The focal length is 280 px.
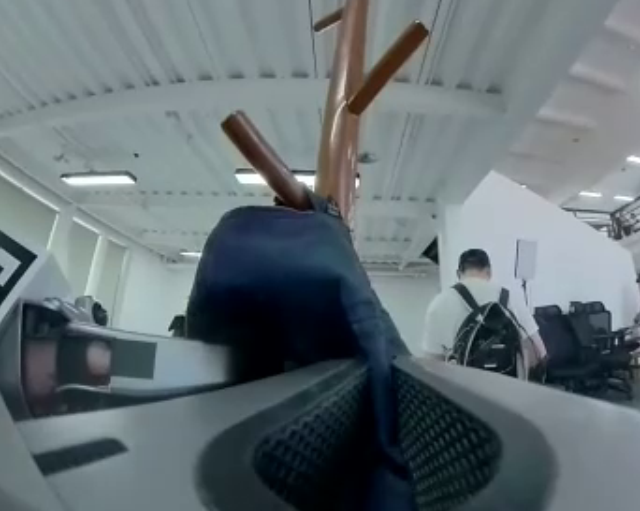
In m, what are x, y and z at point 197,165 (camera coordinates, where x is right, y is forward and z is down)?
(-1.444, 3.150, -1.007)

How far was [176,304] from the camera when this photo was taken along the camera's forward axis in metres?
5.32

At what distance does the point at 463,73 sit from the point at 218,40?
1669mm

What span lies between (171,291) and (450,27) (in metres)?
5.87

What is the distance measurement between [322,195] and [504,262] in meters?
3.44

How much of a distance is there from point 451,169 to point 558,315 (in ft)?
6.83

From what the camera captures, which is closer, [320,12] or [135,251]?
[320,12]

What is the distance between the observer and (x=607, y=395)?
2047 mm

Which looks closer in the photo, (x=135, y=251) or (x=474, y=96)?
(x=474, y=96)

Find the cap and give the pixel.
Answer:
[277, 289]

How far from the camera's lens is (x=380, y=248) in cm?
437.3

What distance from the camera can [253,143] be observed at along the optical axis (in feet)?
0.53

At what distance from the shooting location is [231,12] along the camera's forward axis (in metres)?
1.34

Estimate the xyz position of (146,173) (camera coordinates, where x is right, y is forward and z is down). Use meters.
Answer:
(-2.233, 3.357, -0.991)

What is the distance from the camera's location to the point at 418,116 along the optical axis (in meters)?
2.01

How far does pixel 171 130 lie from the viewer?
8.247ft

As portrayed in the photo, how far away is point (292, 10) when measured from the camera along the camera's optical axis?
130.8 centimetres
